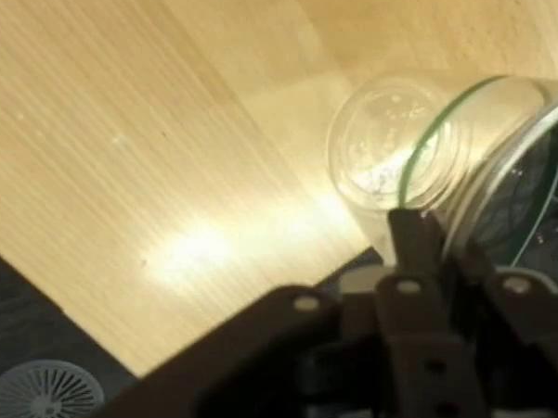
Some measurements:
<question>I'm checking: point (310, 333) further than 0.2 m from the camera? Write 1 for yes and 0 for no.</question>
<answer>0</answer>
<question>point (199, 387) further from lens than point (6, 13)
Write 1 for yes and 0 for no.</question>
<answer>0</answer>
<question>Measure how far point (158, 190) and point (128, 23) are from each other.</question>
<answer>It comes to 0.072 m.</answer>
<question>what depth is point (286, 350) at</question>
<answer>0.114 m or so.</answer>
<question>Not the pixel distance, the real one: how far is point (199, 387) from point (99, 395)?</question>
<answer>My estimate is 1.414 m.</answer>
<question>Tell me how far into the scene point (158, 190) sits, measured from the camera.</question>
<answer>Roughly 0.301 m from the viewpoint.</answer>
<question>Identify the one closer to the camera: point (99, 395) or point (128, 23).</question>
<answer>Going with point (128, 23).</answer>
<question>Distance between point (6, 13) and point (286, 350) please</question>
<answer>About 0.202 m apart.</answer>
